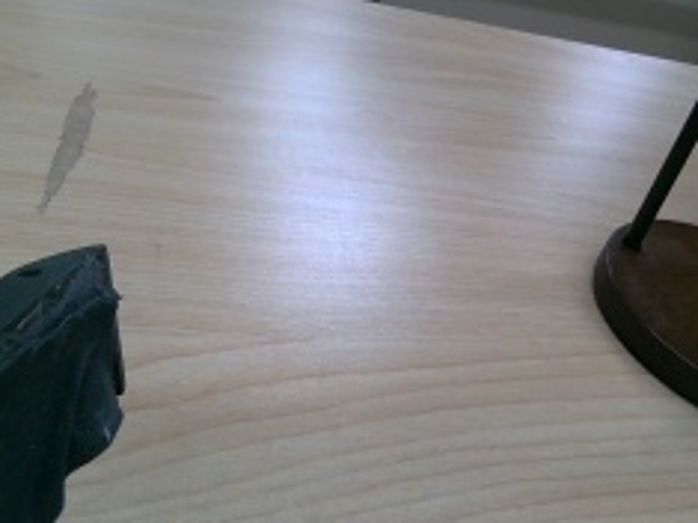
**Question:** Identify whichever of the point at (654, 191) and the point at (402, 167) lies farther from the camera.
**Answer:** point at (402, 167)

**Question:** What is the distance between the camera and the point at (396, 369), in inches?
**Answer:** 7.1

**Question:** what is distance of the point at (164, 161) to the camera
(Unit: inches)
**Answer:** 9.4

**Question:** quick q: the point at (188, 57) farther from cam than the point at (458, 295)?
**Answer:** yes

**Question:** How much distance lies between the point at (164, 161) and the point at (402, 167), point to point, in inches?
**Answer:** 3.9

**Question:** What's the distance to the point at (307, 432) from the camera position, in inches?
**Answer:** 6.2

